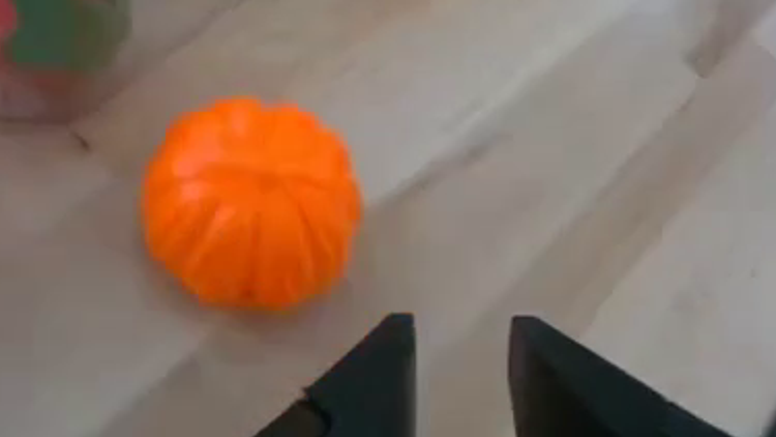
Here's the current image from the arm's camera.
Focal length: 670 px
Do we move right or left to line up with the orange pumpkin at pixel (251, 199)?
left
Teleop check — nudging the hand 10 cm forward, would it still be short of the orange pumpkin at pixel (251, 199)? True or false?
false
